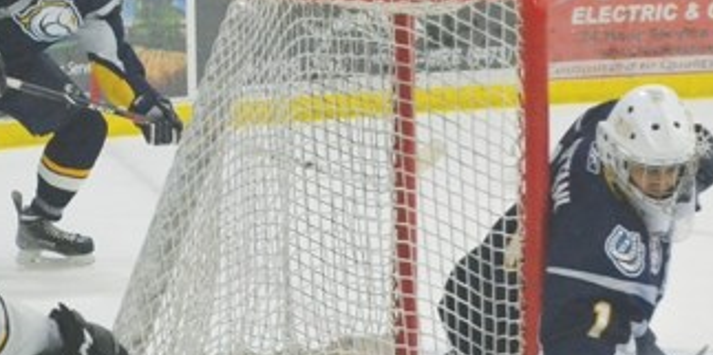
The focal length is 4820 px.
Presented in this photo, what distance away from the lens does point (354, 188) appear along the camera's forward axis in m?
9.21

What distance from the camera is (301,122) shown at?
924 cm

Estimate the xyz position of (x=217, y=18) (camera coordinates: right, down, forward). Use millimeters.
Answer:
(-612, -699, 21204)

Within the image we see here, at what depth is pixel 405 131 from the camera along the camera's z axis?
944 cm

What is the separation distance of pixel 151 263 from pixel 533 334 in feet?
4.23

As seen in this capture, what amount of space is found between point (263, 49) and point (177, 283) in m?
0.48

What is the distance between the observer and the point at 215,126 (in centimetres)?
948

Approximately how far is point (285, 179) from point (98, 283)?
4566 millimetres

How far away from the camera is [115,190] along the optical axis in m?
17.5

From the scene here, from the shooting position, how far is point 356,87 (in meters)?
9.21

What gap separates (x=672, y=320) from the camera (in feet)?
40.1

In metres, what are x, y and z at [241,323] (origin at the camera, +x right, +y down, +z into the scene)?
(-0.22, 0.27, 9.09)

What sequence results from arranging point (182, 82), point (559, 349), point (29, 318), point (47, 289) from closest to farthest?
point (29, 318)
point (559, 349)
point (47, 289)
point (182, 82)

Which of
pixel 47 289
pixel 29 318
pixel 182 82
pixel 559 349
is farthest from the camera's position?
pixel 182 82

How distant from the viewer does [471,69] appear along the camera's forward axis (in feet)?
32.0

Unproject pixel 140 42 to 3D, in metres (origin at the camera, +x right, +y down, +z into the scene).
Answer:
(-0.93, -0.58, 20.69)

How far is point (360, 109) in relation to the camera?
931 cm

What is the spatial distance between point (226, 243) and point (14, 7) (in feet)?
14.7

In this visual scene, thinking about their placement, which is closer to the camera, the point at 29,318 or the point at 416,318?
the point at 29,318

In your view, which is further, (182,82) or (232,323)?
(182,82)

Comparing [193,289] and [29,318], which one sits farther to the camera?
[193,289]

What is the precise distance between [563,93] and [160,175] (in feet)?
14.8

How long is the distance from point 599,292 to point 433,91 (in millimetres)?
1320
